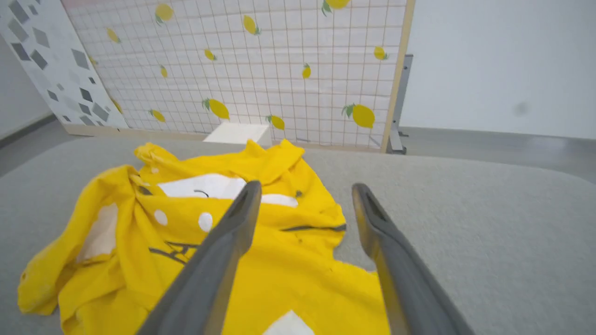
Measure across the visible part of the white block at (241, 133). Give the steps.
Real span ~ 24.0 cm
Edge pixels: (212, 132), (270, 135)
Span in pixels = sqrt((270 - 212)**2 + (135 - 132)**2) = 58 px
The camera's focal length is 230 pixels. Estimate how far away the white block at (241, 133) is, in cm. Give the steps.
Depth = focal length * real span / span in pixels = 230 * 24.0 / 58 = 95.2 cm
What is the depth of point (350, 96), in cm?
78.5
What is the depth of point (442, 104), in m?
0.896
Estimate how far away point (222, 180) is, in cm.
29.7
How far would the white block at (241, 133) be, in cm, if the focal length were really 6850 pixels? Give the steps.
Depth = focal length * real span / span in pixels = 6850 * 24.0 / 58 = 2834.5 cm
